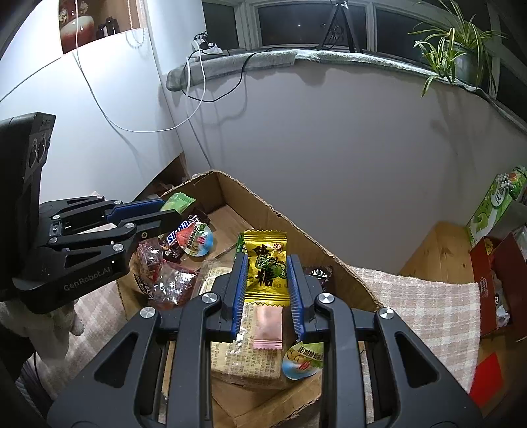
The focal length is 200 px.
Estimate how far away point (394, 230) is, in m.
0.597
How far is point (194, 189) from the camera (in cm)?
25.5
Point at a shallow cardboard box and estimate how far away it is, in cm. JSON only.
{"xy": [235, 210], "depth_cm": 27.6}
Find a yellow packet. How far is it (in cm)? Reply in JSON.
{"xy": [266, 246], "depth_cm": 12.3}
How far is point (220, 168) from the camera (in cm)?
71.3
